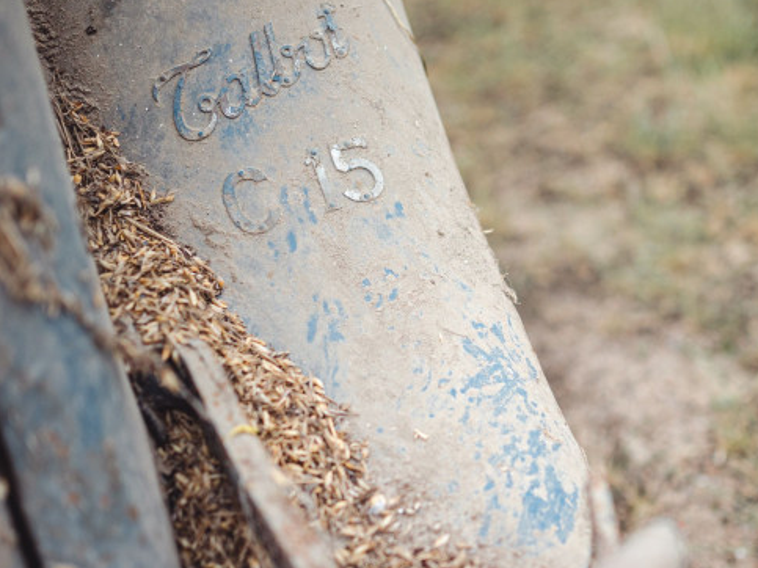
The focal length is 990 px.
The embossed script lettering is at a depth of 0.48 meters.
